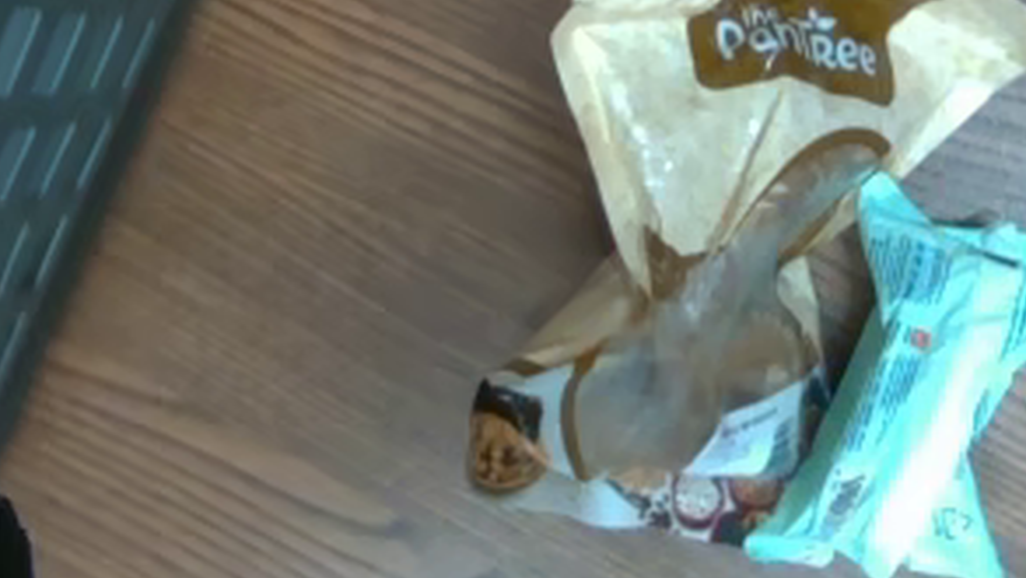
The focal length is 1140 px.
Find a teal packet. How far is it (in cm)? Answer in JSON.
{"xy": [985, 292], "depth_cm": 33.3}
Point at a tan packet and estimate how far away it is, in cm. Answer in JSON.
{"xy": [775, 64], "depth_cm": 31.3}
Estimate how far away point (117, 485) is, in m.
0.429
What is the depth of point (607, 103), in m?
0.302
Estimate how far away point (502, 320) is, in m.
0.402
